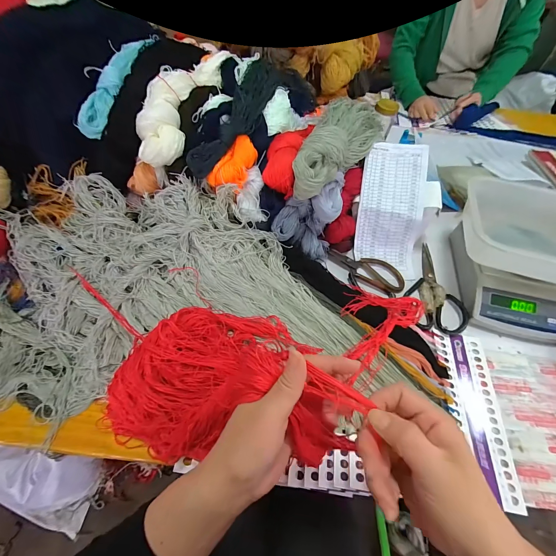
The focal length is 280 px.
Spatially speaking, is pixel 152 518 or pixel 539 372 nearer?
pixel 152 518

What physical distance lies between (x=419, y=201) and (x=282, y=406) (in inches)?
19.40

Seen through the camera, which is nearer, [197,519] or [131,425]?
[197,519]

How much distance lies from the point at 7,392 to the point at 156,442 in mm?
250

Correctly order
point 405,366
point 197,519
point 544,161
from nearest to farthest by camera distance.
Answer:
point 197,519, point 405,366, point 544,161

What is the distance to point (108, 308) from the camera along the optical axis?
1.406 ft

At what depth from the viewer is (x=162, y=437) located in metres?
0.350

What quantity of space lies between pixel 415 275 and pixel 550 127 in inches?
39.41

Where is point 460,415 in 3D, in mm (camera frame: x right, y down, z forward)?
(269, 203, 411)

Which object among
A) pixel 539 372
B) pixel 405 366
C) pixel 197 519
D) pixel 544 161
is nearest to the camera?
pixel 197 519

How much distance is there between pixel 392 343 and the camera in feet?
1.436

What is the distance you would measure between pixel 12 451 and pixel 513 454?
0.892 metres

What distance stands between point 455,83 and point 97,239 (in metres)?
1.415

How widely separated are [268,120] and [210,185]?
163mm

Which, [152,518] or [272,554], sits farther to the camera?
[272,554]

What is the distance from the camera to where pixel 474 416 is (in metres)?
0.413

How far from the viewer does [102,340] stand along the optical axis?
41.5 centimetres

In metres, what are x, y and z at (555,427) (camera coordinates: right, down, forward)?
(0.413, 0.222, 0.414)

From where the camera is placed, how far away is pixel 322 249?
55.8 centimetres

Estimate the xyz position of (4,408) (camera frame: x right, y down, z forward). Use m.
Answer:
(-0.387, 0.185, 0.394)

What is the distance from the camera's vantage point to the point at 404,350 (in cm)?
44.0

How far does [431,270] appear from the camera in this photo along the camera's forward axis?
57.0 cm

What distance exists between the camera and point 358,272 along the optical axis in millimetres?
565
